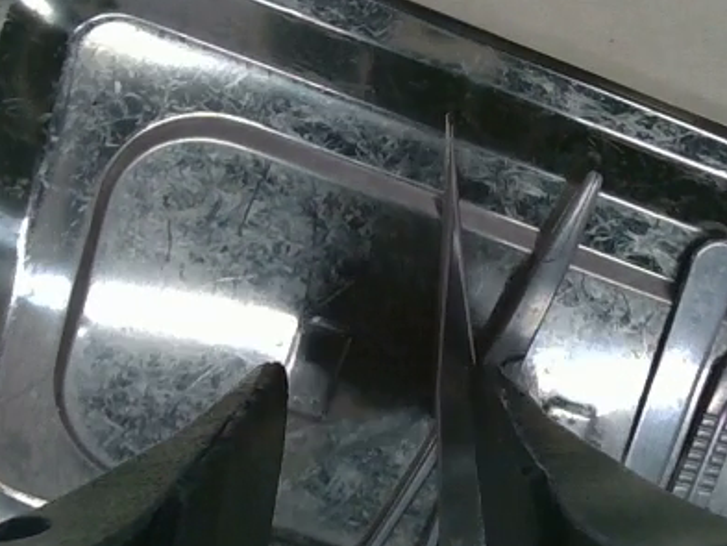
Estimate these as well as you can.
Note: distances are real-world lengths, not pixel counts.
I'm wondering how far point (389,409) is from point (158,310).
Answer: ~5.8 cm
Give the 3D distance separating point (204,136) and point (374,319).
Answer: ~5.4 cm
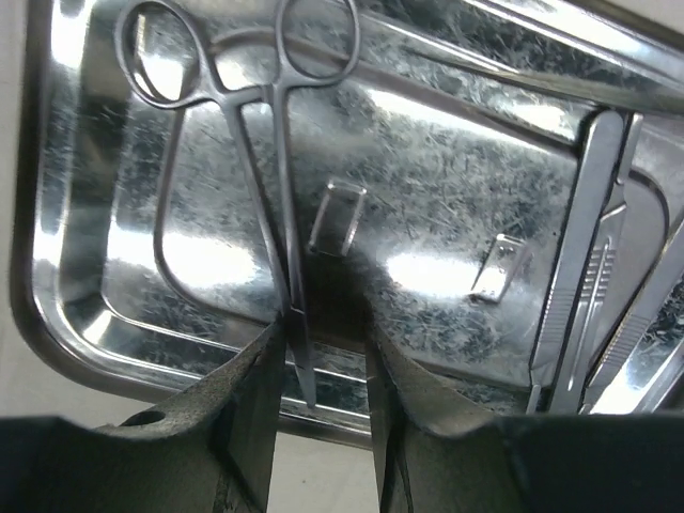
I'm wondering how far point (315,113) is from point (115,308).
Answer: ~9.7 cm
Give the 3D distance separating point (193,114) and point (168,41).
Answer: ~2.0 cm
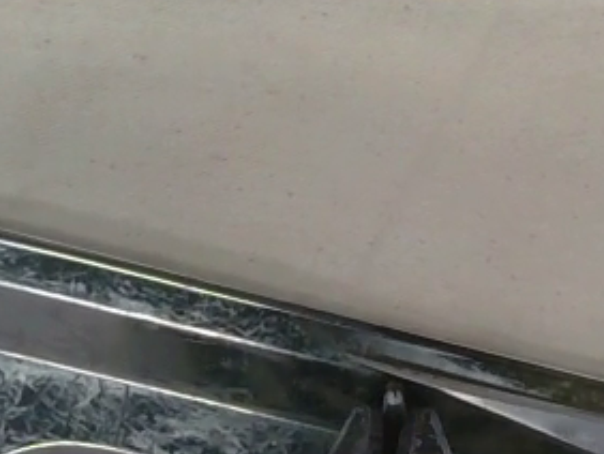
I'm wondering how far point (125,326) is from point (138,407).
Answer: ~1.5 cm
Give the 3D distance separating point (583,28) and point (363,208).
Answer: ~5.1 cm
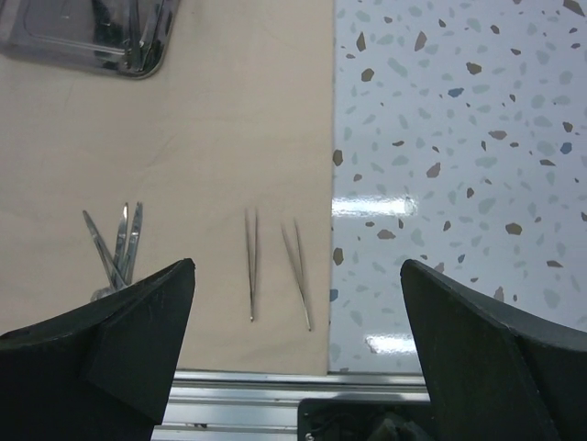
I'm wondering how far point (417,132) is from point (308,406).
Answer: ~34.6 cm
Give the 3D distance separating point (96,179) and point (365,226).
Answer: ~33.9 cm
